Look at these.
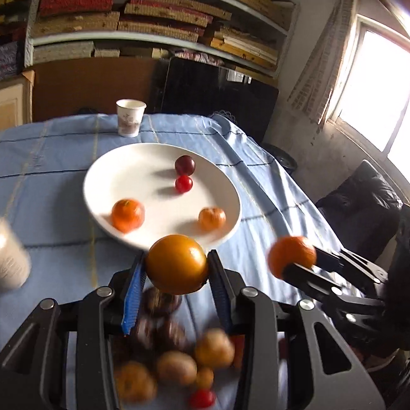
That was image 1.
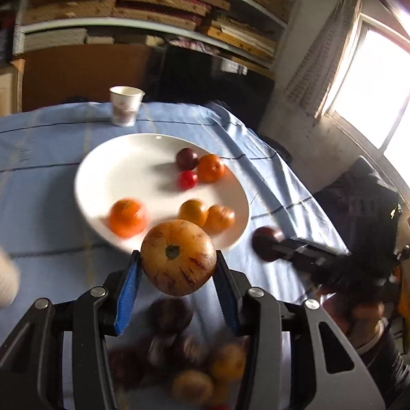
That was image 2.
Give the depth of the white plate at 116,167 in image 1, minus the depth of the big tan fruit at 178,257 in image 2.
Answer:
234 millimetres
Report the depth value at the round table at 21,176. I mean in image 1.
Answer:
about 291 millimetres
